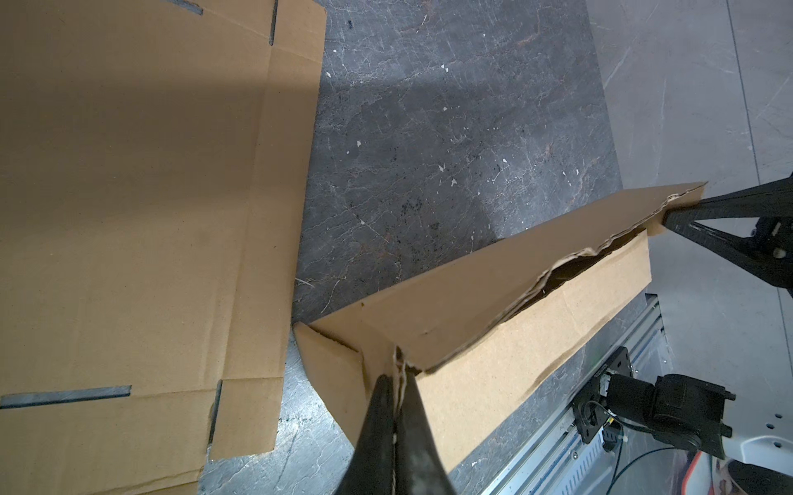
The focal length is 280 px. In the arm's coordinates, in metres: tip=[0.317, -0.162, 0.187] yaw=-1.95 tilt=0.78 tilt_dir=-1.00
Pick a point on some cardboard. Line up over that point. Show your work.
Cardboard: pixel (158, 116)
Spot straight below the gripper: (393, 394)
Offset right in the picture: about -0.105 m
Offset up in the picture: about 0.149 m
Picture right, in the arm's axes = (cos(yaw), sin(yaw)) = (cos(-1.95), sin(-1.95)) = (-0.370, -0.929)
Picture up, in the arm's axes = (-sin(yaw), cos(yaw)) = (0.929, -0.370)
Move = offset right * picture right + offset up * picture up = -0.105 * (-0.370, -0.929) + 0.149 * (0.929, -0.370) = (0.177, 0.042) m
Goal = tip + move = (0.317, -0.162) + (0.177, 0.042) = (0.494, -0.120) m
Length of the move = sqrt(0.177^2 + 0.042^2) = 0.182 m
Lined up before moving (within 0.02 m)? 0.182 >= 0.02, so no
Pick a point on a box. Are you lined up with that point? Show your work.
Box: pixel (543, 312)
Spot straight below the gripper: (393, 394)
Offset right in the picture: about 0.108 m
Offset up in the picture: about 0.017 m
Picture right, in the arm's axes = (cos(yaw), sin(yaw)) = (cos(-1.95), sin(-1.95)) = (-0.370, -0.929)
Picture up, in the arm's axes = (-sin(yaw), cos(yaw)) = (0.929, -0.370)
Move = offset right * picture right + offset up * picture up = 0.108 * (-0.370, -0.929) + 0.017 * (0.929, -0.370) = (-0.024, -0.107) m
Goal = tip + move = (0.317, -0.162) + (-0.024, -0.107) = (0.293, -0.269) m
Length of the move = sqrt((-0.024)^2 + (-0.107)^2) = 0.110 m
Lined up (within 0.02 m)? 0.110 >= 0.02, so no
